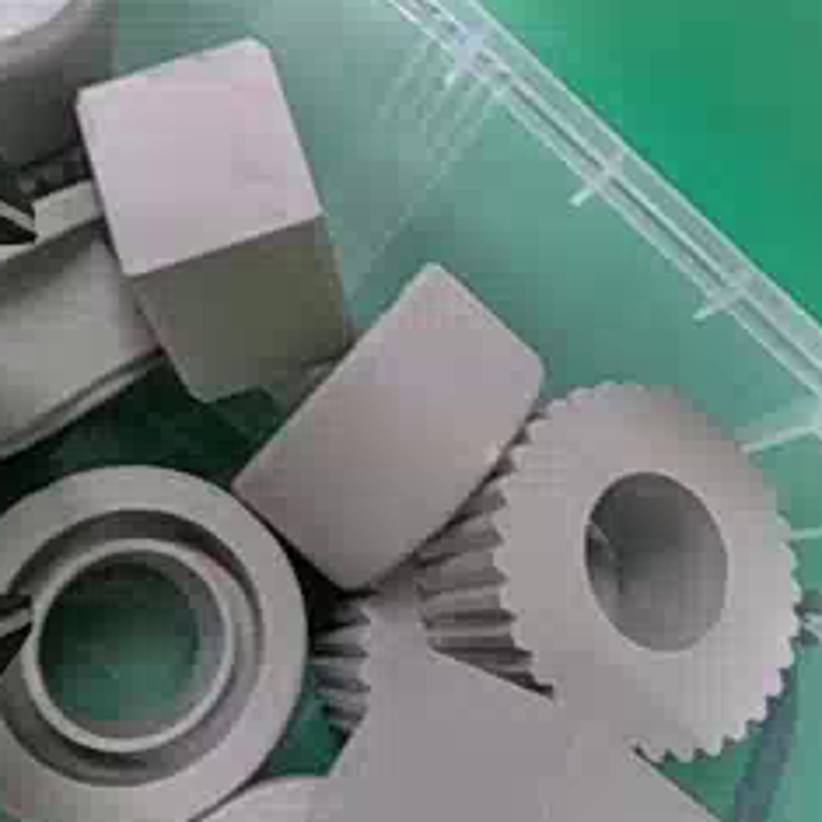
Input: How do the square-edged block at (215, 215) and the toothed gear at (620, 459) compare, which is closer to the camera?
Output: the square-edged block
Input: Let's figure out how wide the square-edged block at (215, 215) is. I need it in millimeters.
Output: roughly 47 mm
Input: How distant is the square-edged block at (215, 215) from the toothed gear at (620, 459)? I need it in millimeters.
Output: roughly 129 mm
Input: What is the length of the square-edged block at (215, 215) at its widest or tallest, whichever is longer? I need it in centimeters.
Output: roughly 8.6 cm
